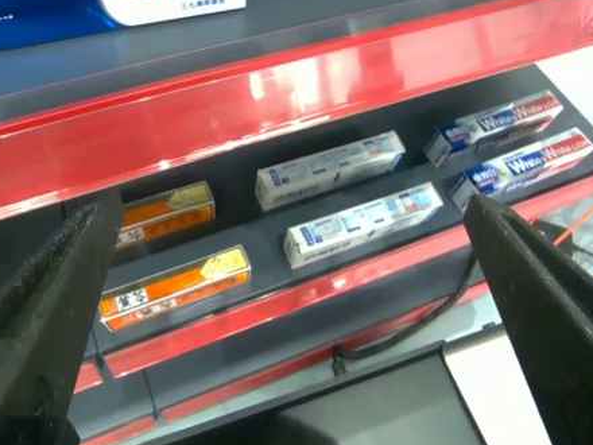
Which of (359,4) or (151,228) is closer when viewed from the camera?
(359,4)

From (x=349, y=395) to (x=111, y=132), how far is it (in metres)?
0.206

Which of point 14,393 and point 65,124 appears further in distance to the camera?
point 65,124

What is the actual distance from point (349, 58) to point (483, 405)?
23.1 cm

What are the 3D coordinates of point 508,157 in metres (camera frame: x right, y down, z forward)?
(0.316, -0.097, 0.685)

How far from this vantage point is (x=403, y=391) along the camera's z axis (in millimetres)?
285

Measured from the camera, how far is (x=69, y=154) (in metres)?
0.184

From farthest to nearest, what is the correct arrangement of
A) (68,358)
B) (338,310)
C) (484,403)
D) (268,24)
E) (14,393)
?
(338,310), (484,403), (268,24), (68,358), (14,393)

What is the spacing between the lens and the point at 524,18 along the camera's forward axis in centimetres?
26.4

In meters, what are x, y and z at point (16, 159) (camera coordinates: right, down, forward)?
(-0.117, -0.026, 0.175)

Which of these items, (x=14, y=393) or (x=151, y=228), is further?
(x=151, y=228)

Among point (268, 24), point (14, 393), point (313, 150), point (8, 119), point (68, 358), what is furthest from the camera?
point (313, 150)

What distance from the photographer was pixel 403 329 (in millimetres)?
1035

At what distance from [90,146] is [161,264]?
0.399 m

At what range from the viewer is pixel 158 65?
0.188 meters

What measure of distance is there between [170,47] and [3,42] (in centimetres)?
7.1

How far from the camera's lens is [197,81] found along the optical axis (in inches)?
7.67

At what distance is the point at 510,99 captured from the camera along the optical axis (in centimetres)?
78.4

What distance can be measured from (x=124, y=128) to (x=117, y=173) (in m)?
0.022

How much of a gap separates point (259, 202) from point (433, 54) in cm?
41.3

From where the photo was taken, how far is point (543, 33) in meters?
0.276

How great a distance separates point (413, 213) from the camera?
61.7 cm

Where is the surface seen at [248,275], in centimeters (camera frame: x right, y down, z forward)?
(-6.2, 6.9, 56.9)
